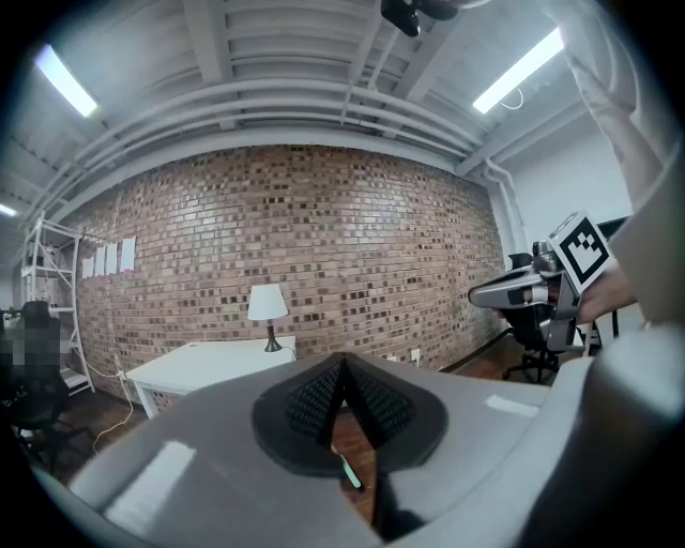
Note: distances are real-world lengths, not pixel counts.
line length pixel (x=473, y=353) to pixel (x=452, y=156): 2.69 m.
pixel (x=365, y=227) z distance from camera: 1.30 m.
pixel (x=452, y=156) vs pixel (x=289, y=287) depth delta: 0.64 m.
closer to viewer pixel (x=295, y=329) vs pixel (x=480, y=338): Pixel (x=295, y=329).
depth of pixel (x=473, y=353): 1.53 m.
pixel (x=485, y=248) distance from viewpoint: 1.75 m.
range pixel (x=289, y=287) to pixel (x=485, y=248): 2.46 m.
